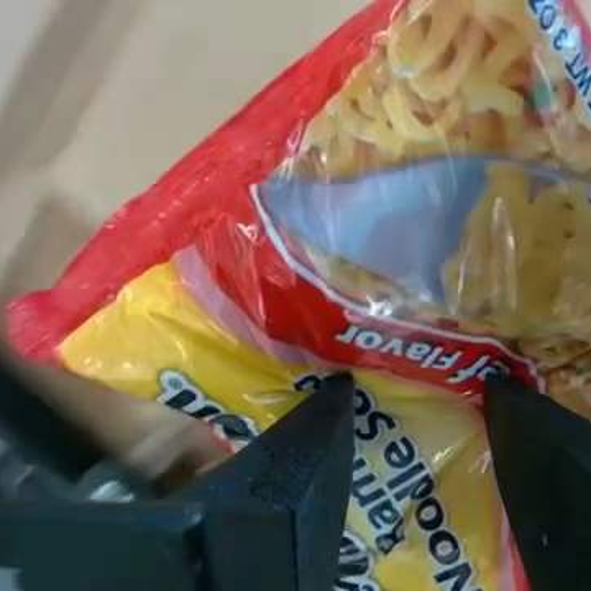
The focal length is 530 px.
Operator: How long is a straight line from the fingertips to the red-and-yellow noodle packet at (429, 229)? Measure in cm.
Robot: My estimate: 4.0 cm.
